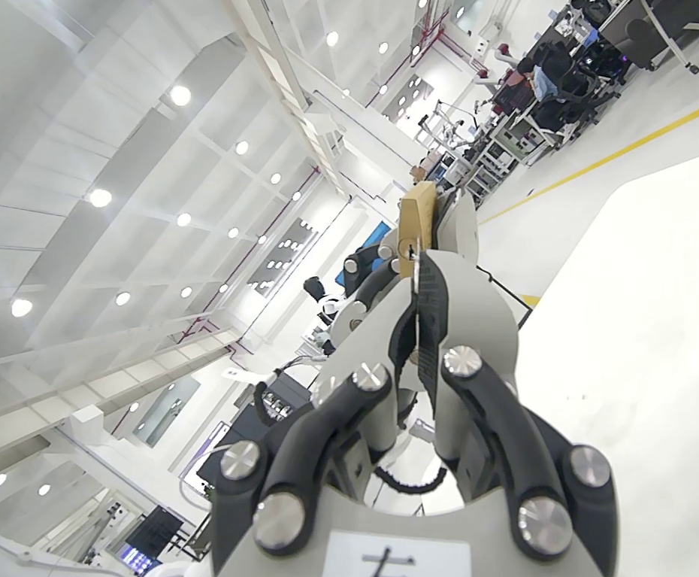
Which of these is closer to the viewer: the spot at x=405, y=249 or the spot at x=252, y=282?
spot at x=405, y=249

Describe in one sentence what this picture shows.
A tilted view past a grey and black robot gripper shows a bright white hall with ceiling lights, a white surface on the right, and desks and equipment in the background.

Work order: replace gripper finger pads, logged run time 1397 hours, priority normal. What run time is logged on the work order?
1397 hours

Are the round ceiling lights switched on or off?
Switched on

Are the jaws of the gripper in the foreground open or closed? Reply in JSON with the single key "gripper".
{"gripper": "closed"}

